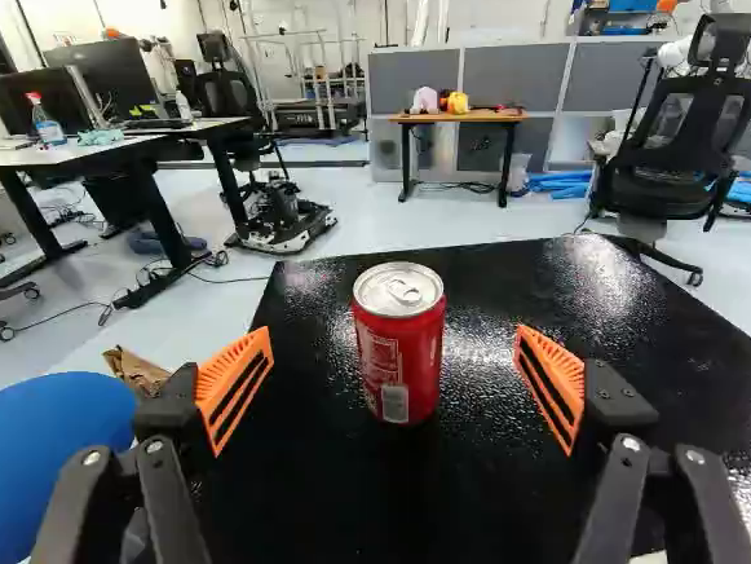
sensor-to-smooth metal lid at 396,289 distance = 7.4 inches
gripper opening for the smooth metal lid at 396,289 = 2.1 inches
